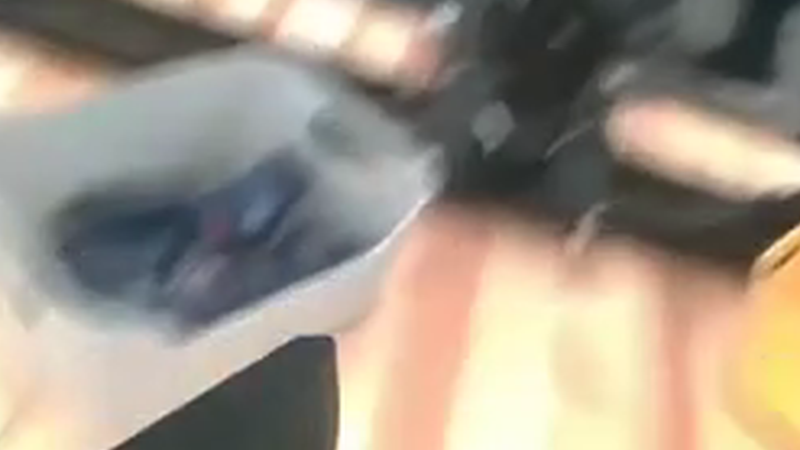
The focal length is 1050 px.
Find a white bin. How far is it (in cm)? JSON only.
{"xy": [182, 127], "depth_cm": 54.2}
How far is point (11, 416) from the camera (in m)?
0.442
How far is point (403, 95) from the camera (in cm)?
70.5
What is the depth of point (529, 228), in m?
0.660
